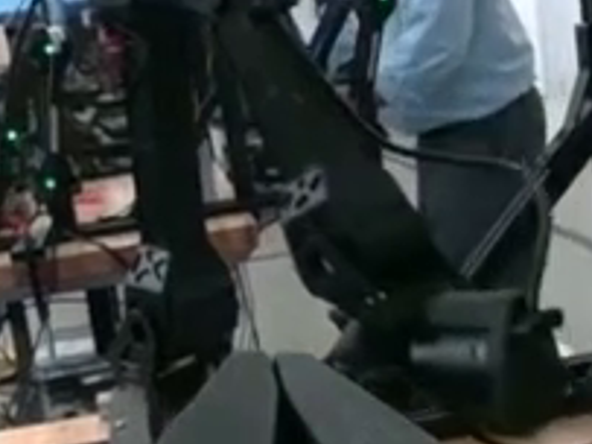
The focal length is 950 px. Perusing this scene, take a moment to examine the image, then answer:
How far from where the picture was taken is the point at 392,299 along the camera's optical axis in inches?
26.24

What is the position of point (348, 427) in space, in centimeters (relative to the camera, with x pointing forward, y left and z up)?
(8.5, -0.4, -1.8)

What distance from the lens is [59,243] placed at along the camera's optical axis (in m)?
1.749

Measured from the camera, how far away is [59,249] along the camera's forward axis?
173.6 cm

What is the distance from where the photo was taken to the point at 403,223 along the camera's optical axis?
680 mm

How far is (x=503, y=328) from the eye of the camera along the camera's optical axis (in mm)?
560

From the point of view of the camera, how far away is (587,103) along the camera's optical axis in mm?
734

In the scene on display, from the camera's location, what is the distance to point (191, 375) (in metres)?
0.729

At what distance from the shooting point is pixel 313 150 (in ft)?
2.204

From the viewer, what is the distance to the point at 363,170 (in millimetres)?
678
